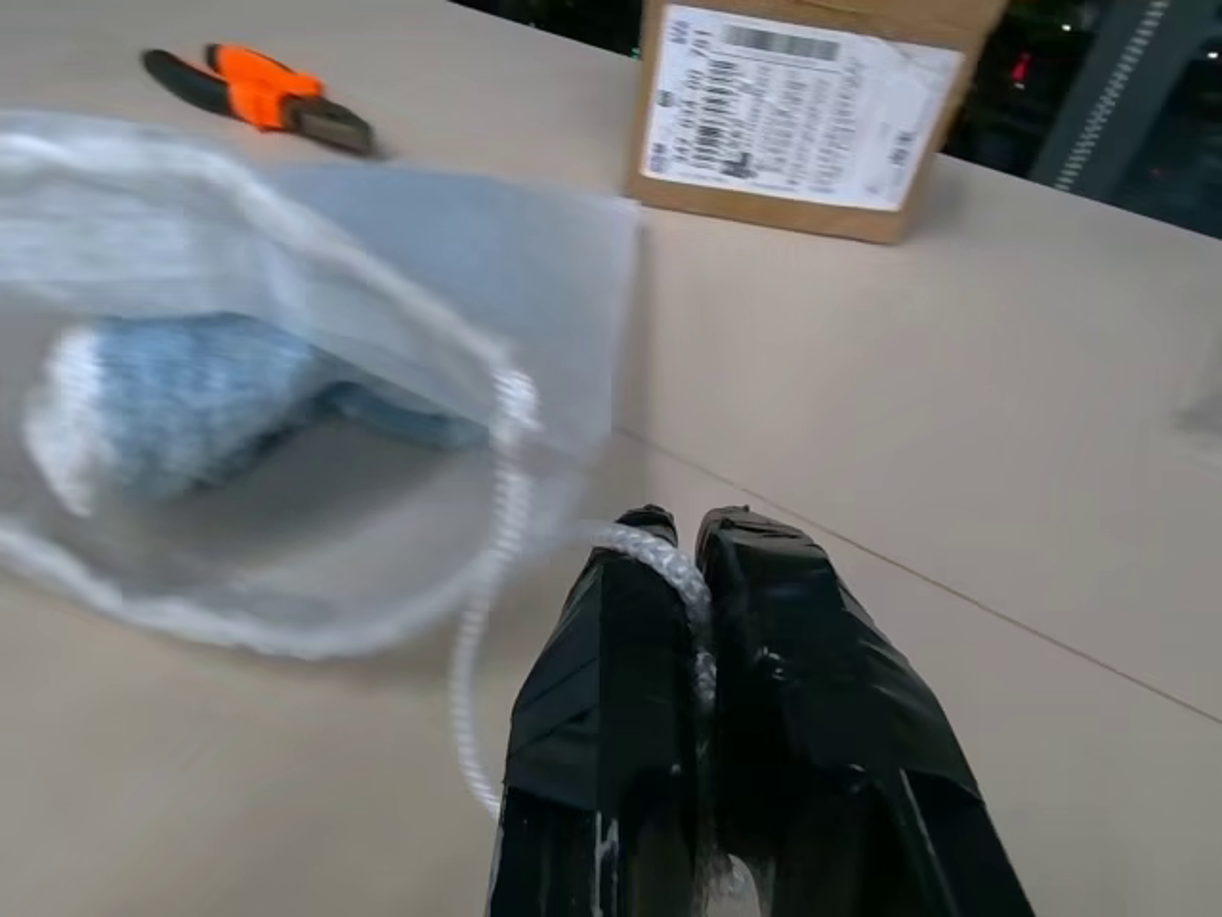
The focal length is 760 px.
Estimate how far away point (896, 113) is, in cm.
32.3
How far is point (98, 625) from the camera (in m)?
0.153
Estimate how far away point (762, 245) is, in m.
0.346
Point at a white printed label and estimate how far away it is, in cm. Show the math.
Position in the image: (778, 109)
Edge pixels: (655, 90), (931, 131)
Apparent size = √((931 − 655)² + (131 − 90)²) = 279 px
Physical size ≈ 12.2 cm
Distance = focal length × physical size ÷ apparent size = 760 × 12.2 ÷ 279 = 33.2 cm
